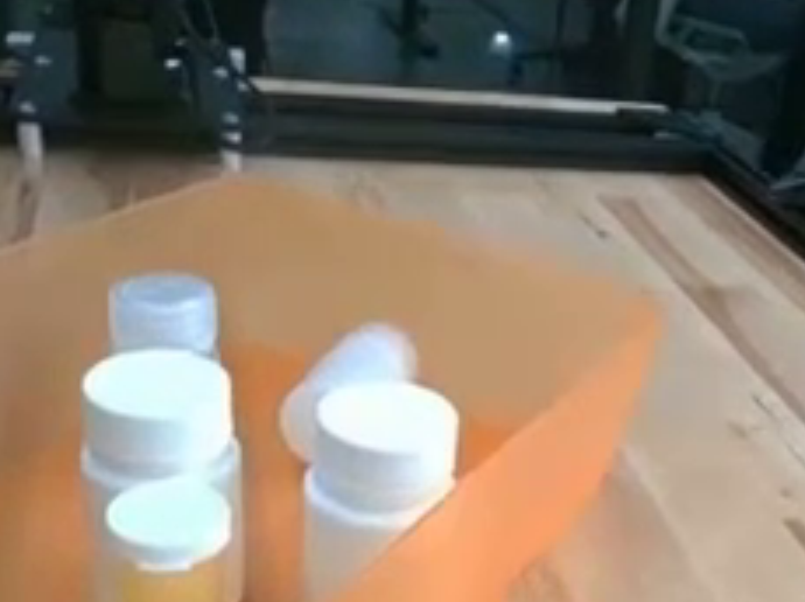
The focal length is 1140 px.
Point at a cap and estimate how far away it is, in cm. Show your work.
Position in the image: (162, 313)
Edges: (110, 315), (215, 315)
Span in the image = 215 - 110 = 105 px
Real span ≈ 3.1 cm
Distance from the camera = focal length × real span / span in the image = 1140 × 3.1 / 105 = 33.7 cm
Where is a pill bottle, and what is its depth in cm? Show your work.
Position in the image: (173, 530)
Edges: (124, 598), (222, 598)
Span in the image = 222 - 124 = 98 px
Real span ≈ 2.1 cm
Distance from the camera = focal length × real span / span in the image = 1140 × 2.1 / 98 = 24.4 cm
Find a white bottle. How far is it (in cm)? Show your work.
Position in the image: (390, 428)
Edges: (306, 495), (446, 495)
Span in the image = 446 - 306 = 140 px
Real span ≈ 3.5 cm
Distance from the camera = focal length × real span / span in the image = 1140 × 3.5 / 140 = 28.5 cm
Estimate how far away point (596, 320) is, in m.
0.39
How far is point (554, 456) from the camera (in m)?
0.33
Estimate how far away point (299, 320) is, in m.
0.44
